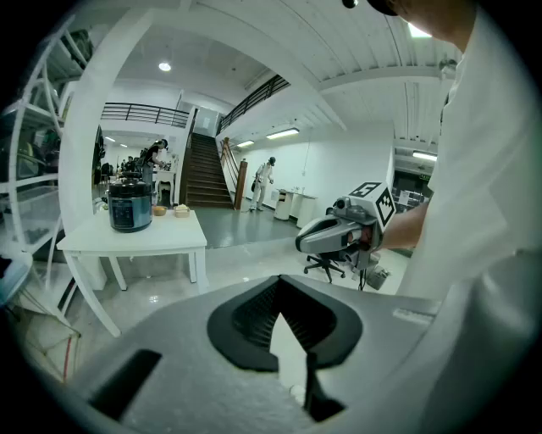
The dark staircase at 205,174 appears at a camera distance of 3.7 m.
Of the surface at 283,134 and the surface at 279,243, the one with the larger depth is the surface at 283,134.
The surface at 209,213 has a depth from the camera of 2.7 m.
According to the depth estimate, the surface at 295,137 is 3.4 m from the camera.
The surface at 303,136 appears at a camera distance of 3.2 m.
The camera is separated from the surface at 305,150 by 3.2 m.
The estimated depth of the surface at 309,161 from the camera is 3.1 m.
